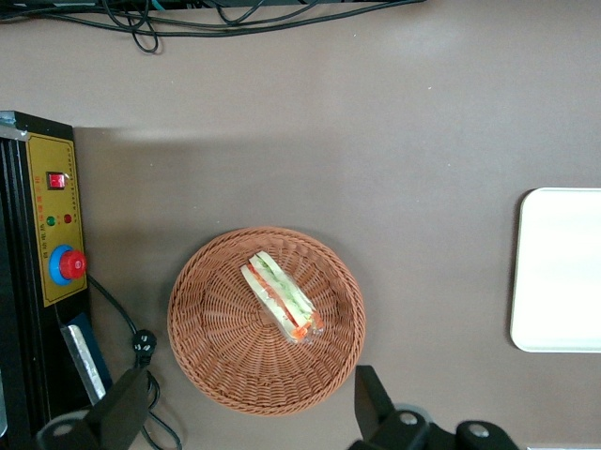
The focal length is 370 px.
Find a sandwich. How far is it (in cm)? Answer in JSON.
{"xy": [282, 296], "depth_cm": 49.0}
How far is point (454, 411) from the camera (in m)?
0.606
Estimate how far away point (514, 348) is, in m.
0.592
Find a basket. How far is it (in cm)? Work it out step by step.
Location: (216, 361)
Edges: (167, 321), (364, 321)
Size in the image = 364 - 167 = 197 px
True size ~ 29.3 cm
Distance from the camera = focal length * true size / size in the image = 370 * 29.3 / 197 = 55.0 cm
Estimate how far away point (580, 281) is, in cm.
57.6
